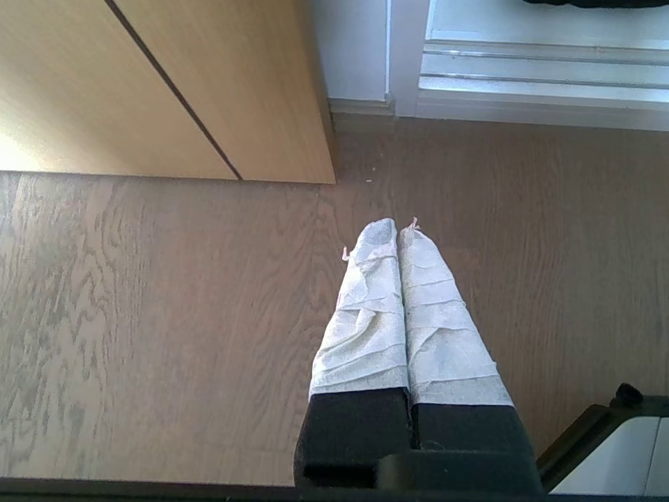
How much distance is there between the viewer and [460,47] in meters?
0.722

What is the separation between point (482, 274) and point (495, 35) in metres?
0.383

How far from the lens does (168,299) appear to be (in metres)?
0.730

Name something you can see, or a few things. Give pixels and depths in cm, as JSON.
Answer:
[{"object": "floor", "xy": [112, 314], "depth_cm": 73.2}]

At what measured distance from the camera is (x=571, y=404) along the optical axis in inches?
25.45

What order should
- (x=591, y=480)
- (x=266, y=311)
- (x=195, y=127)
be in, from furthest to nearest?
1. (x=266, y=311)
2. (x=195, y=127)
3. (x=591, y=480)

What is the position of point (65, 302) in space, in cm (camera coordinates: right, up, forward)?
(-43.2, -8.4, 74.2)

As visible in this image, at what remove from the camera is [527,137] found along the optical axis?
29.50 inches

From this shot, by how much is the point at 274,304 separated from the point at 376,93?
36.0 cm

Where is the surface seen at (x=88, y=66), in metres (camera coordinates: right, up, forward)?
(-0.250, 0.187, 0.470)

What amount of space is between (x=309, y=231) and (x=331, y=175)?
9.8 cm

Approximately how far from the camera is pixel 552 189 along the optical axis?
72.5cm

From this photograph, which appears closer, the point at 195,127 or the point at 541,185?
the point at 195,127

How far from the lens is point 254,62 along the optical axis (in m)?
0.443

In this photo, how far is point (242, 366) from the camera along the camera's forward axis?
69.7cm

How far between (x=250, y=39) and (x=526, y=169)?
1.676ft

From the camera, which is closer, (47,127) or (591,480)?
(591,480)

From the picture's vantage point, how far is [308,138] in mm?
589
